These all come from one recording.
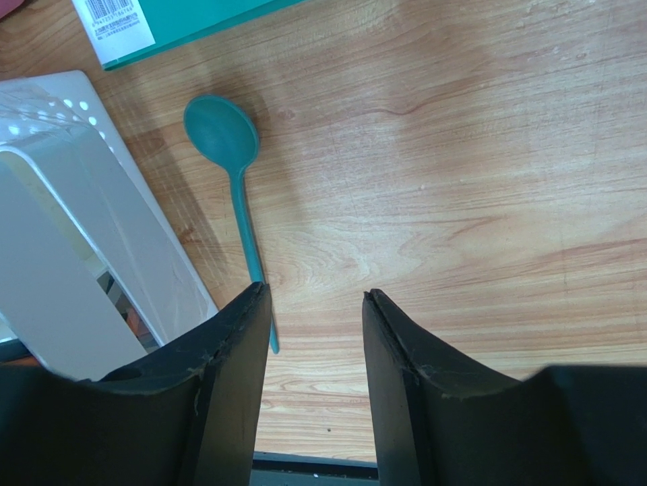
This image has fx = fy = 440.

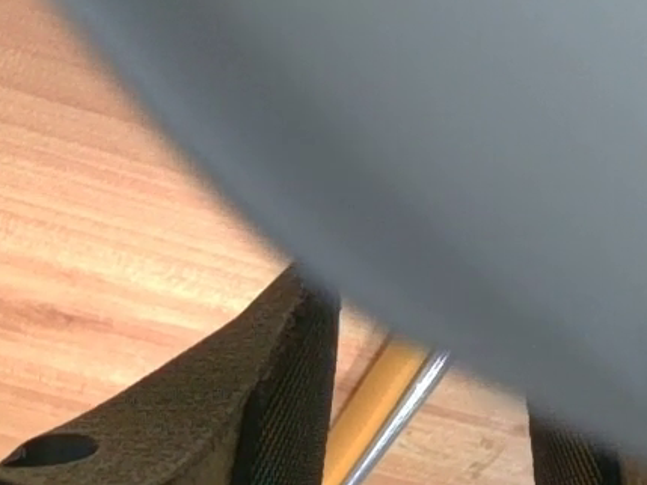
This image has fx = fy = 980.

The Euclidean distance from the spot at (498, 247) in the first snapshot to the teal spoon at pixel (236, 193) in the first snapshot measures 14.5 centimeters.
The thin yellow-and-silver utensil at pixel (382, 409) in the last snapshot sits 19.8 centimeters from the camera.
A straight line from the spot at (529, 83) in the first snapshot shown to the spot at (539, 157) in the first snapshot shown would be 3.4 centimeters long.
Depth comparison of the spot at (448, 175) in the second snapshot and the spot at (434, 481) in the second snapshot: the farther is the spot at (434, 481) in the second snapshot.
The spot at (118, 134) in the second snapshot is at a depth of 16.4 centimeters.
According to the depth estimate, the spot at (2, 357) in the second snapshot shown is 20.5 centimeters from the camera.
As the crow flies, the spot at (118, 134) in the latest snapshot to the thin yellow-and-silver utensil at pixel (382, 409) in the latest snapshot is 7.6 centimeters.
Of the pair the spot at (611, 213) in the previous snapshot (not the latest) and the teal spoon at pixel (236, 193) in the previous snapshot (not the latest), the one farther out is the teal spoon at pixel (236, 193) in the previous snapshot (not the latest).
